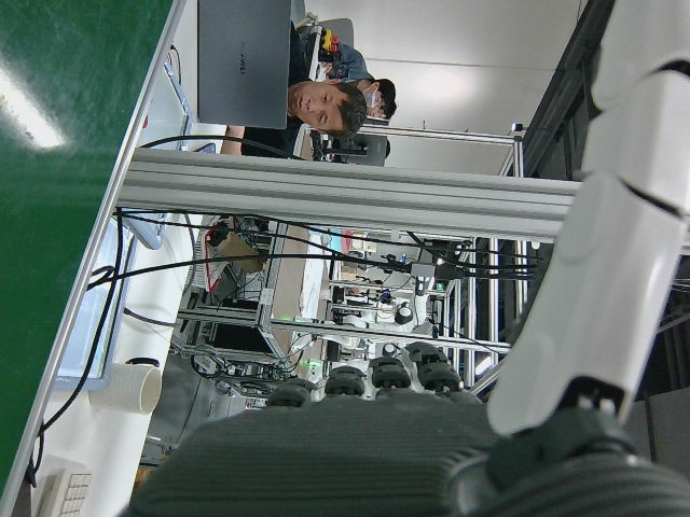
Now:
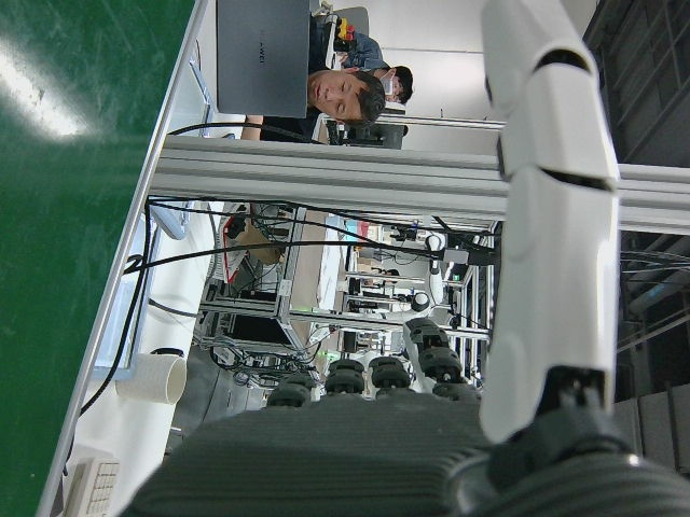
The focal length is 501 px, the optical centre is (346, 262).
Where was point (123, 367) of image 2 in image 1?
[96, 377]
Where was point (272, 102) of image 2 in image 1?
[252, 113]
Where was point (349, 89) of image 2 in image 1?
[331, 101]
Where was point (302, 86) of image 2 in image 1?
[283, 97]
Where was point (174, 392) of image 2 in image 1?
[148, 402]
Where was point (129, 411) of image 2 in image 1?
[103, 421]
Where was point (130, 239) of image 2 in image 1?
[97, 251]
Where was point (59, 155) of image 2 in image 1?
[23, 167]
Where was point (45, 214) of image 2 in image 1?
[7, 225]
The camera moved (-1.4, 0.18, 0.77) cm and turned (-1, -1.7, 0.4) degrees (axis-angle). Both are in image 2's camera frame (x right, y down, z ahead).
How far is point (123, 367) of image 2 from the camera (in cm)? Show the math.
In image 1: (96, 377)
Lens distortion: small
Corrected for the turn = (96, 377) rotated by (1, 1.7, -0.4) degrees = (116, 368)
Disparity in x = 116 - 123 = -7 px, too small to triangulate
Depth ≈ 83.8 cm
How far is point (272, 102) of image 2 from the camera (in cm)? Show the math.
In image 1: (252, 113)
Lens distortion: small
Corrected for the turn = (252, 113) rotated by (1, 1.7, -0.4) degrees = (266, 105)
Disparity in x = 266 - 272 = -6 px, too small to triangulate
Depth ≈ 120.9 cm
